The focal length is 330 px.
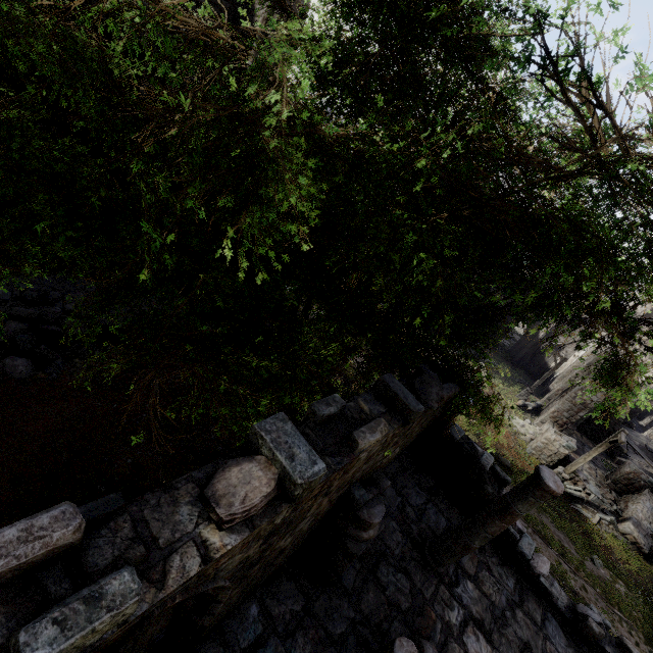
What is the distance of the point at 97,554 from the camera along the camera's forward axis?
2.18 meters

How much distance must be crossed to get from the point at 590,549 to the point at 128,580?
2028cm

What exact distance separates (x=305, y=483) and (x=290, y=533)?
1.83 m

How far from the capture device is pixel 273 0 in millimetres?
6098

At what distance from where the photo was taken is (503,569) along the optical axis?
372 inches

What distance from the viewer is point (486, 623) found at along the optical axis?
26.1ft

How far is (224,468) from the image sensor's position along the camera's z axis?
2951mm

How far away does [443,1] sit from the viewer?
3857 millimetres

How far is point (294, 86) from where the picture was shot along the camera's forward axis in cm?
275

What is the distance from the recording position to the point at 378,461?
19.7 feet

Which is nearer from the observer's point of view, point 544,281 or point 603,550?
point 544,281

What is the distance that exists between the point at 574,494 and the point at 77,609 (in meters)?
23.1

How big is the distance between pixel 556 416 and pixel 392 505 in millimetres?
18894

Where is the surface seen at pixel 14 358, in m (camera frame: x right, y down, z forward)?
(-8.65, 0.89, 9.06)

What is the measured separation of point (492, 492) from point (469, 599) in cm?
285

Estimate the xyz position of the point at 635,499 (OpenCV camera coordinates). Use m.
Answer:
(17.86, 10.01, 18.89)

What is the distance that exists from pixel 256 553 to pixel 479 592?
26.8 ft

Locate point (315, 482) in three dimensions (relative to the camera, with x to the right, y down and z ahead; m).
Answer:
(-0.11, 1.56, 3.27)

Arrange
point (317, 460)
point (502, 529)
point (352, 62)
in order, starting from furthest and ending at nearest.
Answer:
point (502, 529) → point (352, 62) → point (317, 460)

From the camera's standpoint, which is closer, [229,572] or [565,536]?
[229,572]

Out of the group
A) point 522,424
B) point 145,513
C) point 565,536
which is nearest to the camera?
point 145,513

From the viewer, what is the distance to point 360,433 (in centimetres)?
405

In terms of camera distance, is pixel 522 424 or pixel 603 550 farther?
pixel 522 424
